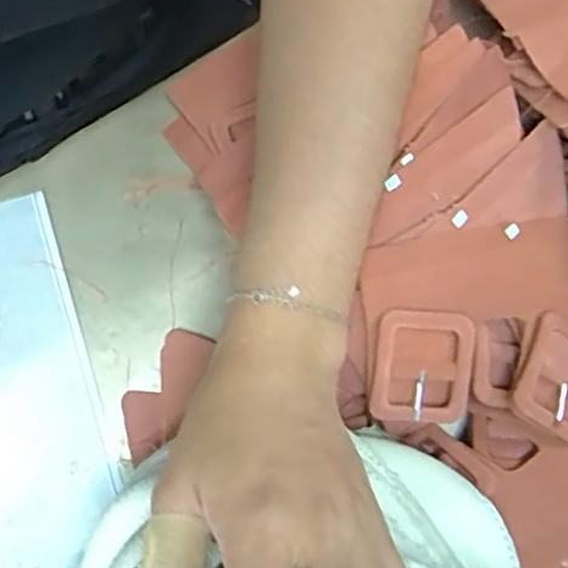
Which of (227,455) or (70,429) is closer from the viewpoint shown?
(227,455)

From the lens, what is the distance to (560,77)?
356mm

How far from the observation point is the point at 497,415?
0.348 meters

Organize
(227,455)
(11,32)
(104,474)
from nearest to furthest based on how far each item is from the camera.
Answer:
(11,32) < (227,455) < (104,474)

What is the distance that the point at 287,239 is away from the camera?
0.905 ft

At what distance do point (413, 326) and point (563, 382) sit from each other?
76mm

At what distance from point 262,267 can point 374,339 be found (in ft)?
0.248

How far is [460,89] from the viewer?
14.18 inches

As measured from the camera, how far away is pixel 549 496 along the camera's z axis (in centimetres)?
31.9

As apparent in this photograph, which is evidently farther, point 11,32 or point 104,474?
point 104,474

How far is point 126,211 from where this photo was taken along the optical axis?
1.215 ft

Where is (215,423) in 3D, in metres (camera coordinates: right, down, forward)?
(-0.024, 0.049, 0.252)

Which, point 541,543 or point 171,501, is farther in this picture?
point 541,543

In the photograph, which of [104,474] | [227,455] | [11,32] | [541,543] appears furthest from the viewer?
[104,474]

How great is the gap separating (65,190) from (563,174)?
0.846 ft

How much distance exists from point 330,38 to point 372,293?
11.1cm

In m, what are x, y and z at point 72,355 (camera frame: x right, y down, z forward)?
(-0.104, 0.035, 0.352)

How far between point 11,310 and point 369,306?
0.175 m

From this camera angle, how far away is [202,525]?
24.3 centimetres

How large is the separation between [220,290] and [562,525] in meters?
0.194

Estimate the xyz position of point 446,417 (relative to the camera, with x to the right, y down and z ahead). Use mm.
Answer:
(76, 63, 334)

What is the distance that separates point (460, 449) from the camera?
1.112 ft

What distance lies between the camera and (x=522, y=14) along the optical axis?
1.206 ft
